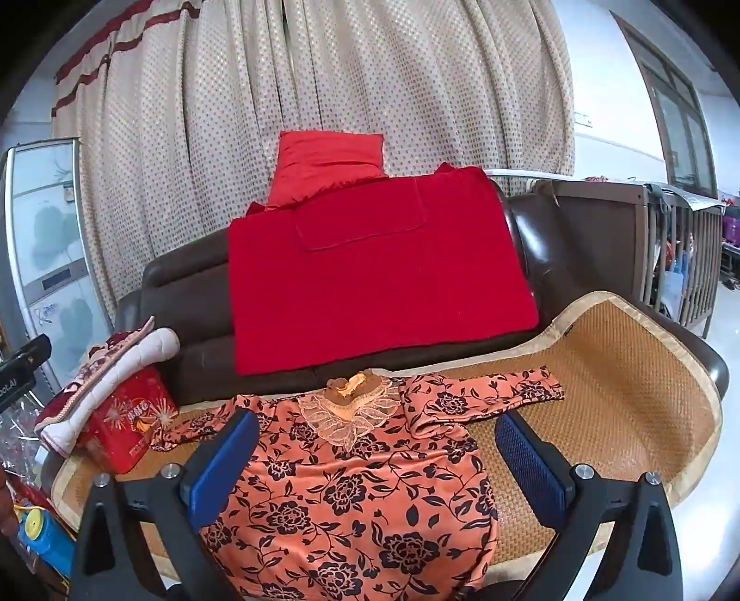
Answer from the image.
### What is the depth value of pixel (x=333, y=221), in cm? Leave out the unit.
78.4

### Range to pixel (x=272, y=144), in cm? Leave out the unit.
91.2

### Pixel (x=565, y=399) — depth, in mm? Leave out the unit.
388

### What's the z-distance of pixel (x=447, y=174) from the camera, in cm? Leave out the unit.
78.6

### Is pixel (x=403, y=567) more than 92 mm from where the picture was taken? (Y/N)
Y.

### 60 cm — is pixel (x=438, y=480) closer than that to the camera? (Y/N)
Y.

